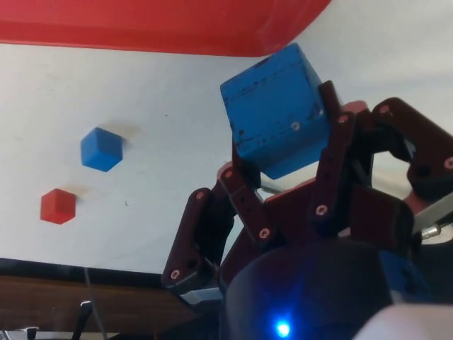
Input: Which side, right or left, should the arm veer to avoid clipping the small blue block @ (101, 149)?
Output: right
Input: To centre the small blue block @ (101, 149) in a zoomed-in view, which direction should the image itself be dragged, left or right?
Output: right
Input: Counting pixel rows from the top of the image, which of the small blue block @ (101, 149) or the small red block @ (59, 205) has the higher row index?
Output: the small red block
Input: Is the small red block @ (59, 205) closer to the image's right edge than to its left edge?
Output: no
